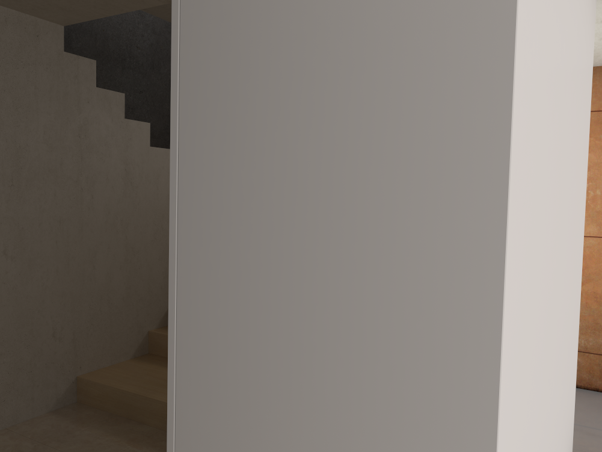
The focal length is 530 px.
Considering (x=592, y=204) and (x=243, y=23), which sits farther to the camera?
(x=592, y=204)

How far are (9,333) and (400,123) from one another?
3203 millimetres

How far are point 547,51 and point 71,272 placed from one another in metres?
3.32

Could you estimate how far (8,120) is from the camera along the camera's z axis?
315cm

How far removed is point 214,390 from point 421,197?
0.51 metres

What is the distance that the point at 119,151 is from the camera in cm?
387

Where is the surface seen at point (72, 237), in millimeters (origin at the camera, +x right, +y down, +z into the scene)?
(-1527, 76, 3561)

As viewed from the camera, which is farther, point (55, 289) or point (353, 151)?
point (55, 289)

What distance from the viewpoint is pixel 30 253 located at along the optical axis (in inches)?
130

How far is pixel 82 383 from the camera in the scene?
11.9 ft

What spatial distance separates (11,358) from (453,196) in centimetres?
329

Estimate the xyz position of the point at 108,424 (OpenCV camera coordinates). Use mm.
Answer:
(-1195, 1232, 3310)

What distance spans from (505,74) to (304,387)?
0.55 metres

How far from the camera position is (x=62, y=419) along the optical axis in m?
3.37

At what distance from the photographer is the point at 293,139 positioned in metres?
0.86

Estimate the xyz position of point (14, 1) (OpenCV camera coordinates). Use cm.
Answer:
(-161, -126, 300)

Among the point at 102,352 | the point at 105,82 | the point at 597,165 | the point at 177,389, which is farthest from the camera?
the point at 105,82

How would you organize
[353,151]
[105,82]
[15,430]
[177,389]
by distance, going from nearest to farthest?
[353,151], [177,389], [15,430], [105,82]

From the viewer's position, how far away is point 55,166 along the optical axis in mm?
3423

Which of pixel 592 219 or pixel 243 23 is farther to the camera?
pixel 592 219

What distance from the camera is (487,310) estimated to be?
72 cm

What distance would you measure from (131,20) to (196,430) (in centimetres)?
473

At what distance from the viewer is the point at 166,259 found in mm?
4329
